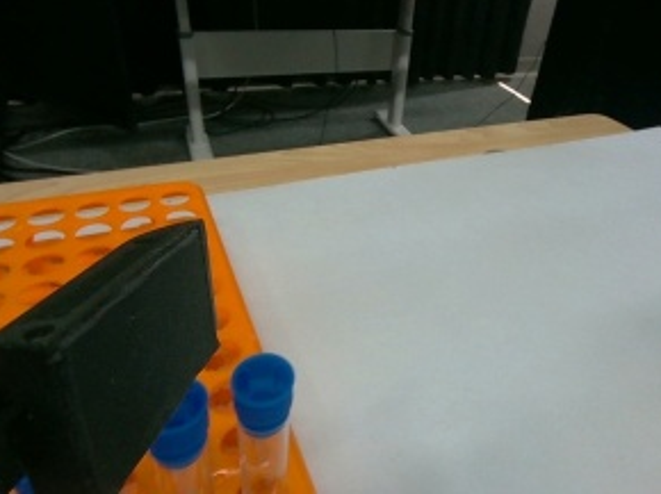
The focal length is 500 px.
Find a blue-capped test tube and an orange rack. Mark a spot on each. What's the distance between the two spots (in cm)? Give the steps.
Blue-capped test tube: at (260, 381), depth ≈ 13.0 cm
Orange rack: at (26, 244), depth ≈ 25.8 cm
Gap in the image plane ≈ 16.5 cm
Depth gap = 25.8 - 13.0 = 12.8 cm
Total distance = sqrt(gap in the image plane^2 + depth gap^2) = sqrt(16.5^2 + 12.8^2) = 20.9 cm
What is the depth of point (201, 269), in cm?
8.0
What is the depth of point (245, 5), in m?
1.769
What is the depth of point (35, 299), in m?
0.227
